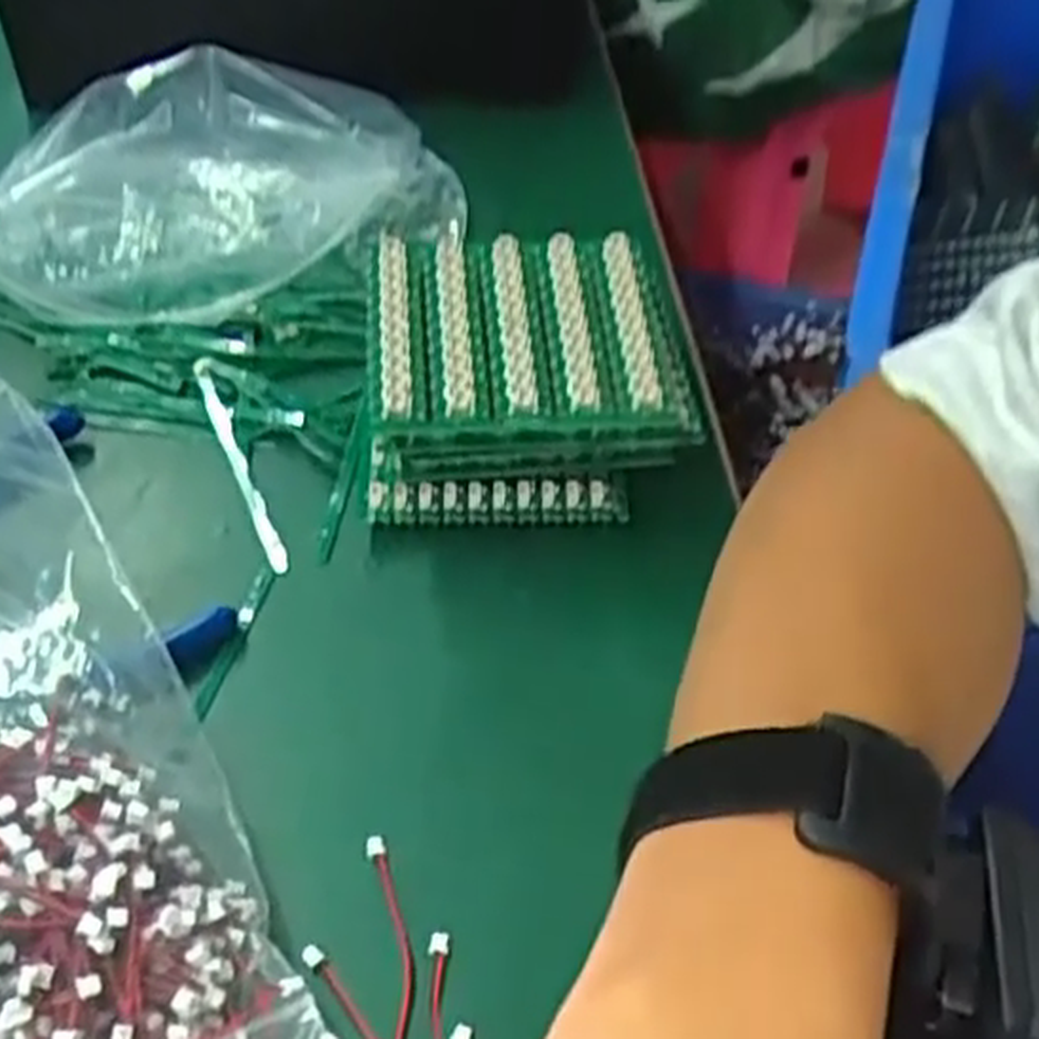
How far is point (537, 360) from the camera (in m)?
0.368
